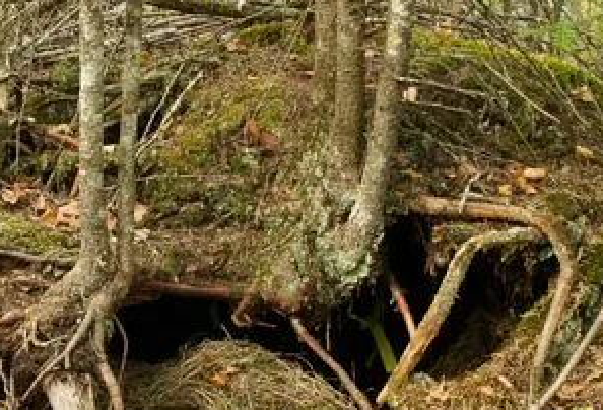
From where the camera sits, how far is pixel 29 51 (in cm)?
481

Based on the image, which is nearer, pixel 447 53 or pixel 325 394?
pixel 325 394

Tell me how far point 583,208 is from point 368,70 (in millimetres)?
1077

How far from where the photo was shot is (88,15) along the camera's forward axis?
3.59 metres

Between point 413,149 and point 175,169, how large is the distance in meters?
0.99

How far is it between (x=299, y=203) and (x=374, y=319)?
623 mm

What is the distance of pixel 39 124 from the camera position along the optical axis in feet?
16.0

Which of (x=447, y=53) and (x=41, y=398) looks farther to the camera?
(x=447, y=53)

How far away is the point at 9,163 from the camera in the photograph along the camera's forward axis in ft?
15.9

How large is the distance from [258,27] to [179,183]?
109 centimetres

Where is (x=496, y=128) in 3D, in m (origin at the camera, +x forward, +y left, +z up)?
(4.89, -0.82, 0.32)

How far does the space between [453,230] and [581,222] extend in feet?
1.55

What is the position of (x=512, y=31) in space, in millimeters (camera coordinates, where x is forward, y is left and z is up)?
(5077, -923, 768)

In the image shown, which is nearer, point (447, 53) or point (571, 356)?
point (571, 356)

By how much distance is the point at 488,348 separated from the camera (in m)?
4.49

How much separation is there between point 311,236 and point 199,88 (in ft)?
3.55

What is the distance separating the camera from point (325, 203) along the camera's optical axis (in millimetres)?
4387

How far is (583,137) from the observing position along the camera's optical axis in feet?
15.1

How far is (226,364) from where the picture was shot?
14.2 ft

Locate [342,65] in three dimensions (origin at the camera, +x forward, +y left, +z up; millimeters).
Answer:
(4278, -149, 530)

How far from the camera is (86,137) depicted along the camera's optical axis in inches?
145
